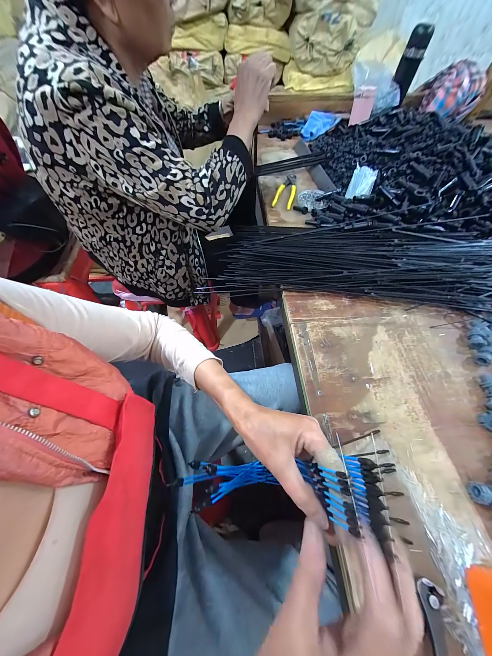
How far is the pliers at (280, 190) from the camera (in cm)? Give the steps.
Edge pixels: (294, 176), (285, 209)
True size across the line of sight ~ 10.0 cm
Size in the image = sqrt((294 - 285)**2 + (209 - 176)**2) = 34 px
Focal length ~ 210 px
Depth = focal length * true size / size in the image = 210 * 10.0 / 34 = 61.8 cm
